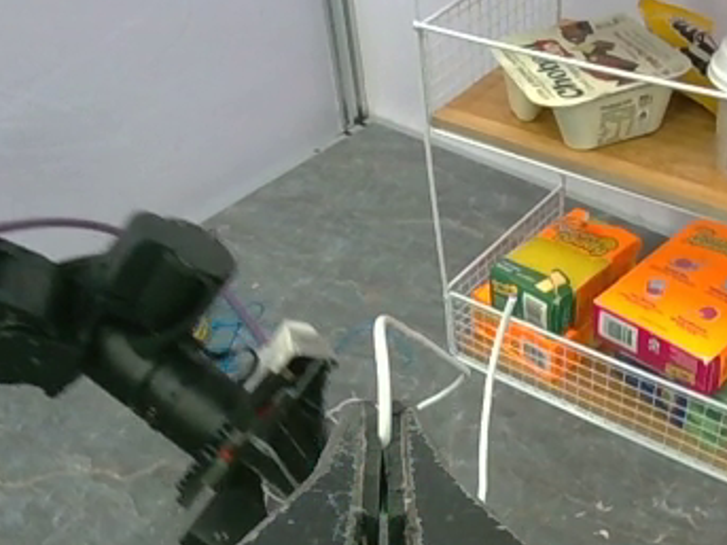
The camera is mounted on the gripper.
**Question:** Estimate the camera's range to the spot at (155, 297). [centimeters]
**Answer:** Around 50.8 cm

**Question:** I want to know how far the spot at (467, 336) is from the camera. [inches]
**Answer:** Around 29.6 in

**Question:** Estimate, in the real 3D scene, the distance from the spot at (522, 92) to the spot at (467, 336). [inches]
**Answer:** Around 10.0 in

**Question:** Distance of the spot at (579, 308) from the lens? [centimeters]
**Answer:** Around 68.1 cm

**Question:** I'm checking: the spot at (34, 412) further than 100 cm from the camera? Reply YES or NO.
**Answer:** NO

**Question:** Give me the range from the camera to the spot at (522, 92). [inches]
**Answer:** Around 22.7 in

